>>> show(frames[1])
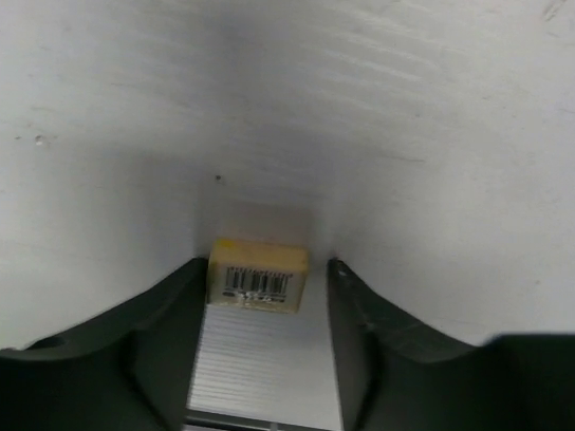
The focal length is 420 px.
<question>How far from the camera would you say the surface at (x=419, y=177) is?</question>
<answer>129 millimeters</answer>
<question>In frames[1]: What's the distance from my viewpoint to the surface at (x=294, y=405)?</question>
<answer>199 millimeters</answer>
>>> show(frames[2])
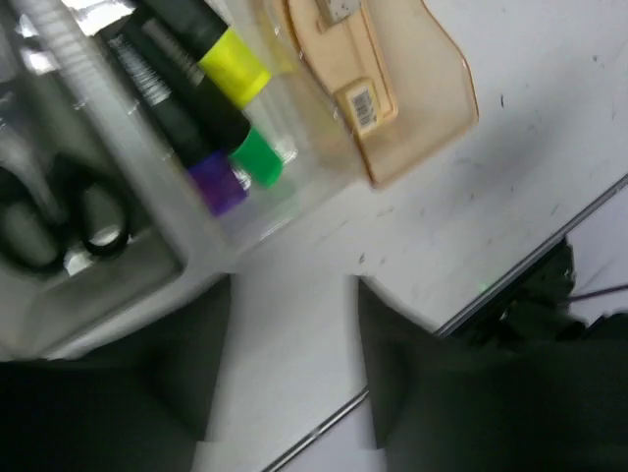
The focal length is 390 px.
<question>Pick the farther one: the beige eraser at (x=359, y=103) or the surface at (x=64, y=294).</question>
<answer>The beige eraser at (x=359, y=103)</answer>
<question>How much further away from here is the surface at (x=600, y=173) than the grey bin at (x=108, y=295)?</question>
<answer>188 millimeters</answer>
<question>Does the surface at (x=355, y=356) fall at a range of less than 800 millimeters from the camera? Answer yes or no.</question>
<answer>Yes</answer>
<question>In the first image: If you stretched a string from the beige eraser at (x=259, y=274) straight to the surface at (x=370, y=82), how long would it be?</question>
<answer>67 millimeters</answer>
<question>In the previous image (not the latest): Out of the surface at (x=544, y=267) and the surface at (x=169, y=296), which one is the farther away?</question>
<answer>The surface at (x=544, y=267)</answer>
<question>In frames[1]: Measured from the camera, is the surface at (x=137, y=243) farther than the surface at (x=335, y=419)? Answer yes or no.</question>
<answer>No</answer>
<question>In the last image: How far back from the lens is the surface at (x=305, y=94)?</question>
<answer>237 millimeters</answer>
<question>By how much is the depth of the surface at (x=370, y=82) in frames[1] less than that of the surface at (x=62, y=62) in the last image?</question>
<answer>66 millimeters</answer>
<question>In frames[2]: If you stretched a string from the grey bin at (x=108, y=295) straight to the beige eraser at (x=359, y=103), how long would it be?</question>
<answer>196 millimeters</answer>
